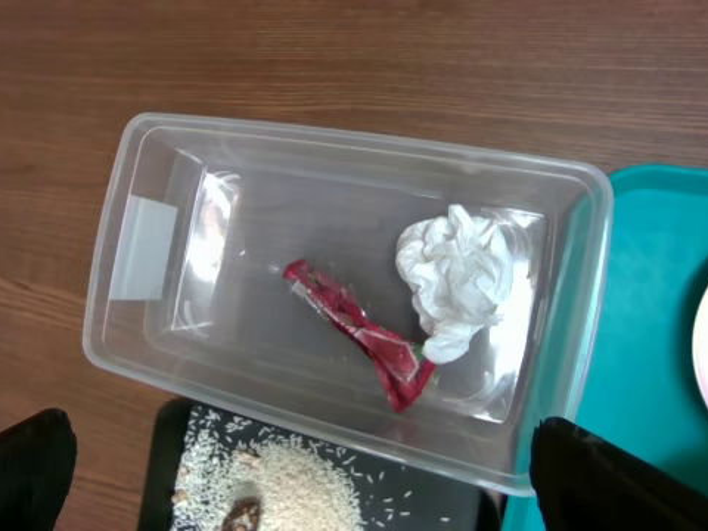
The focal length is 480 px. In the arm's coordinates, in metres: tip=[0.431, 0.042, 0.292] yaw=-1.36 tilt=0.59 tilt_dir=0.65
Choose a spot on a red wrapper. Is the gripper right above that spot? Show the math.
Red wrapper: at (403, 369)
Going straight down, the gripper lands at: (403, 339)
Offset right in the picture ≈ 0.000 m
Offset up in the picture ≈ -0.023 m
Picture right, in the arm's axes = (cos(yaw), sin(yaw)) = (cos(-1.36), sin(-1.36)) = (0.209, -0.978)
Picture up, in the arm's axes = (-sin(yaw), cos(yaw)) = (0.978, 0.209)
Move = offset right × picture right + offset up × picture up = 0.000 × (0.209, -0.978) + (-0.023) × (0.978, 0.209) = (-0.022, -0.005) m
Goal = tip + move = (0.431, 0.042) + (-0.022, -0.005) = (0.409, 0.037) m
Distance to move = √((-0.022)² + (-0.005)²) = 0.023 m
Lined up (within 0.02 m)? 0.023 ≥ 0.02, so no
